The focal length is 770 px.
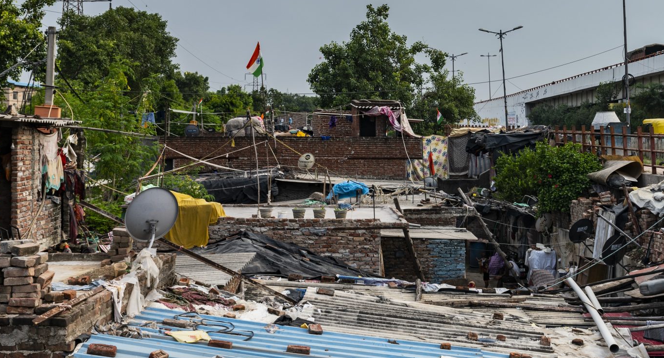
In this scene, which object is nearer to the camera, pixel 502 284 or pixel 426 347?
pixel 426 347

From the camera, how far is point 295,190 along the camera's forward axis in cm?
2584

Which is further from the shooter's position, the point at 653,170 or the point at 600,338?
the point at 653,170

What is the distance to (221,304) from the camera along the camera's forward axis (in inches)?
359

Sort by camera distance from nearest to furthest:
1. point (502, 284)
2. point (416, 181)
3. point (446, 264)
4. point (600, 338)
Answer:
point (600, 338), point (446, 264), point (502, 284), point (416, 181)

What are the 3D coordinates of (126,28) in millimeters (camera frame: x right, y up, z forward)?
(-11498, 8466, 44870)

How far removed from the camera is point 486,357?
322 inches

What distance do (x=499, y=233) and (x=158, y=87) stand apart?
26.9 m

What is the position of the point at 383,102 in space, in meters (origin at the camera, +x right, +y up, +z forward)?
(2.33, 3.42, 34.41)

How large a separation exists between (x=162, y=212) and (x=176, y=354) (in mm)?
1959

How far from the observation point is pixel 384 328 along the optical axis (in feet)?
31.2

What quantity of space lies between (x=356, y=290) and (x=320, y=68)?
32173 millimetres

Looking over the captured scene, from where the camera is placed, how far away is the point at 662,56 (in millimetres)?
38310

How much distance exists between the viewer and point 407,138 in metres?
32.3

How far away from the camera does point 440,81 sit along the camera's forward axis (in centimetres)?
4479

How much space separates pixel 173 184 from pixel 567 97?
4066cm

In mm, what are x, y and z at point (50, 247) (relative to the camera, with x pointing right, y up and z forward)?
(-5077, -1248, 14462)

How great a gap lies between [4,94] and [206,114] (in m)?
23.7

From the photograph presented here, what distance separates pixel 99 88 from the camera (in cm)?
2554

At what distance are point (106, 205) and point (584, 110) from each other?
3733 cm

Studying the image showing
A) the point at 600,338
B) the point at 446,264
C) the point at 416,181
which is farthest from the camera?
the point at 416,181

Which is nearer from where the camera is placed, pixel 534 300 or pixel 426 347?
pixel 426 347

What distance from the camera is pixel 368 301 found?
10.9 metres
